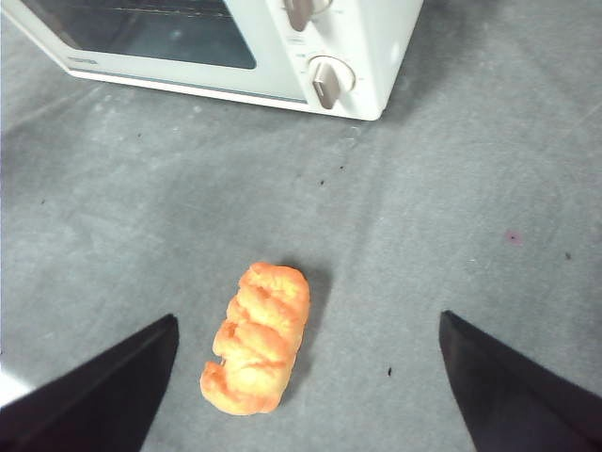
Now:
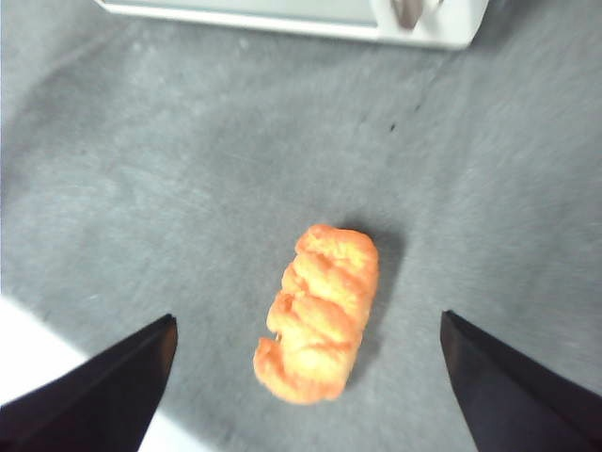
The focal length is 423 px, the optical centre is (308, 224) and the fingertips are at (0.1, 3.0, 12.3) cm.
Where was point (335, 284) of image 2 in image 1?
[272, 311]
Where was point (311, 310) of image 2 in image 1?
[251, 334]
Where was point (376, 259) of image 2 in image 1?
[307, 290]
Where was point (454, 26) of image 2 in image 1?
[365, 108]
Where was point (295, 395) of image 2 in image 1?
[236, 407]
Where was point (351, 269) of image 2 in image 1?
[285, 299]
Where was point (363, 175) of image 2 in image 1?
[298, 221]
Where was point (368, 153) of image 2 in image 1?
[302, 203]
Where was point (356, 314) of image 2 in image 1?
[289, 336]
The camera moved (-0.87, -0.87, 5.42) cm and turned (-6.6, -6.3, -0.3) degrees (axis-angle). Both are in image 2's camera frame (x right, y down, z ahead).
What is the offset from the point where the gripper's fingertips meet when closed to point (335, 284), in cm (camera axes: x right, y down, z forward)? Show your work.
Same point in image 1: (272, 311)
Lens distortion: small
With the camera's turn undone = (272, 311) rotated by (6.6, 6.3, 0.3) degrees = (319, 261)
Parallax in y = 261 − 284 = -23 px
Pixels from centre = 261 − 224 = 37 px
Depth = (focal length × move down − pixels from centre × move ahead) ÷ parallax = (423 × (-0.87) − 37 × 5.42) ÷ (-23) = (-368.01 − 200.54) ÷ (-23) = -568.55 ÷ (-23) = 24.7 cm
Right of the camera = (x − centre x) × depth ÷ focal length = (335 − 308) × 24.7 ÷ 423 = 1.6 cm
Down from the camera = (y − centre y) × depth ÷ focal length = (284 − 224) × 24.7 ÷ 423 = 3.5 cm
Offset = (right, down, depth) − fingertips = (1.6, 3.5, 24.7) − (0.1, 3.0, 12.3) = (1.5, 0.5, 12.4) cm
Would the fingertips close on that exact spot? no
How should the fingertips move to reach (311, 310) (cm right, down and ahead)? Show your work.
Same point in image 1: (251, 334)
Lens distortion: small
With the camera's turn undone = (251, 334) rotated by (6.6, 6.3, 0.3) degrees = (298, 282)
Parallax in y = 282 − 310 = -28 px
Pixels from centre = 282 − 224 = 58 px
Depth = (focal length × move down − pixels from centre × move ahead) ÷ parallax = (423 × (-0.87) − 58 × 5.42) ÷ (-28) = (-368.01 − 314.36) ÷ (-28) = -682.37 ÷ (-28) = 24.4 cm
Right of the camera = (x − centre x) × depth ÷ focal length = (311 − 308) × 24.4 ÷ 423 = 0.2 cm
Down from the camera = (y − centre y) × depth ÷ focal length = (310 − 224) × 24.4 ÷ 423 = 5.0 cm
Offset = (right, down, depth) − fingertips = (0.2, 5.0, 24.4) − (0.1, 3.0, 12.3) = (0.1, 2.0, 12.1) cm
Would the fingertips close on that exact spot? no
